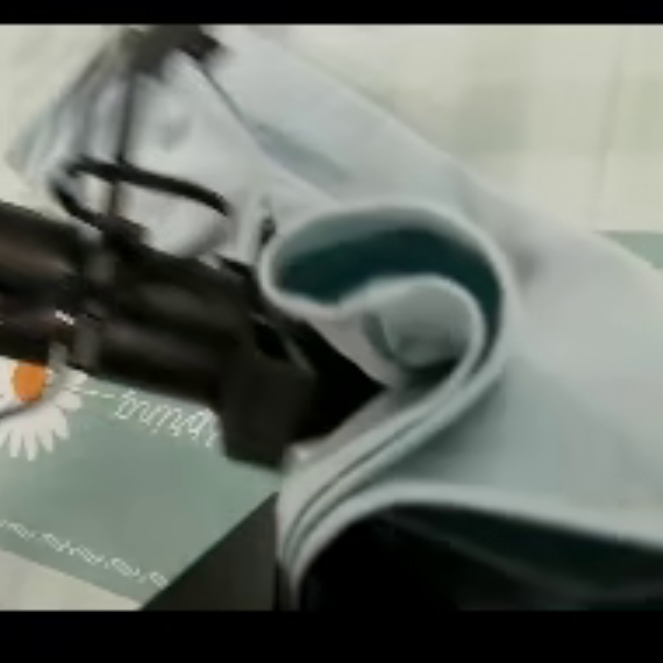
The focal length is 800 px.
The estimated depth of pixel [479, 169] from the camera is 45cm.
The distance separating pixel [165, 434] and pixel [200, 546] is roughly 8cm.
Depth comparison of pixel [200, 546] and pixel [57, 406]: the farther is pixel [57, 406].
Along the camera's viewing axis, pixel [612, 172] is 42cm out.
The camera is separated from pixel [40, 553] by 58cm.
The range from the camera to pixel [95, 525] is 56cm.
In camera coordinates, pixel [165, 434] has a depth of 54cm.
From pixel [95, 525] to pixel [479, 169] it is 35cm.
